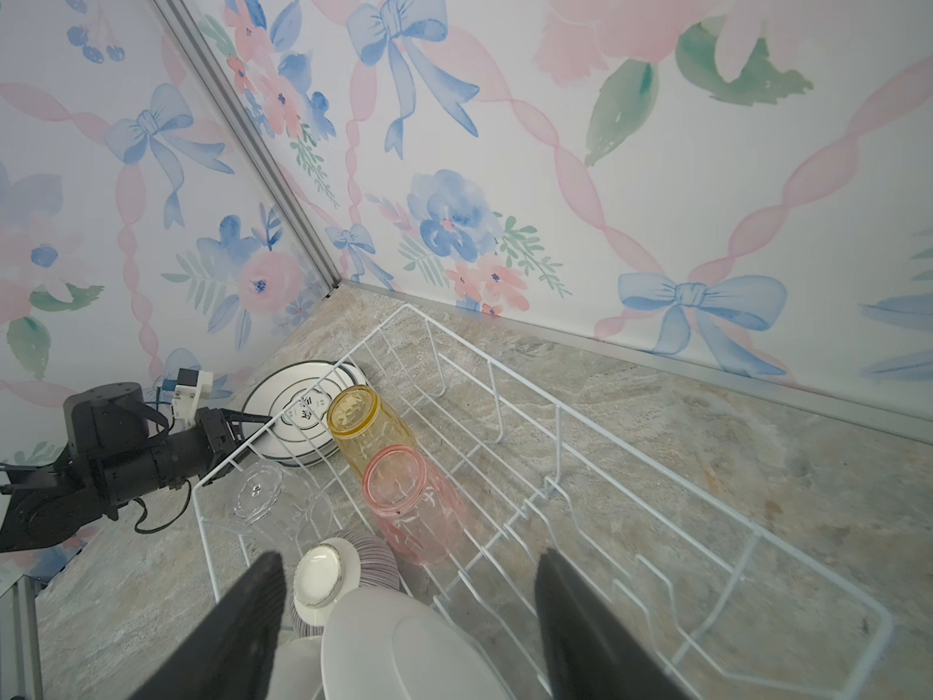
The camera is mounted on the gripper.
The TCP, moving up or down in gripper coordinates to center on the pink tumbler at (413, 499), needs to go 168 mm down.
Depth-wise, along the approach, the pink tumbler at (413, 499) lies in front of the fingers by 182 mm.
